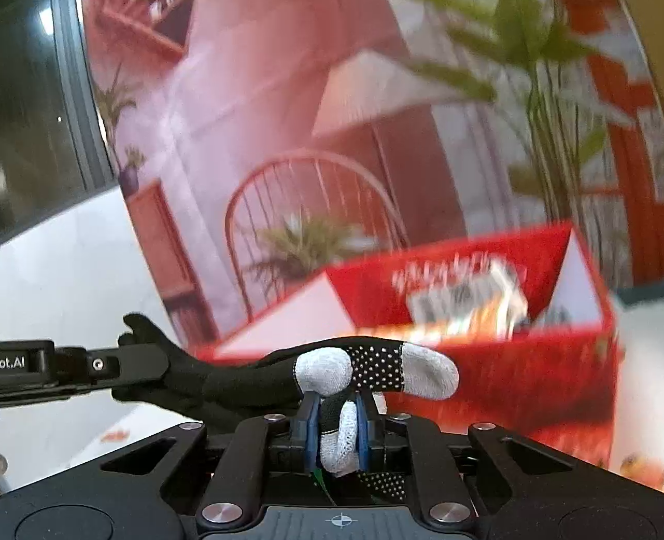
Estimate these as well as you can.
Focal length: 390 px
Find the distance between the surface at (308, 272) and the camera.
approximately 31.2 inches
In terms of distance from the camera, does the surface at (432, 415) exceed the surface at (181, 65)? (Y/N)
N
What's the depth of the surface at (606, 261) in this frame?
approximately 20.3 inches
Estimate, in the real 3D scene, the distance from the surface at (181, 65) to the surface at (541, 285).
approximately 33.3 inches
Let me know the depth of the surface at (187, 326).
approximately 39.8 inches
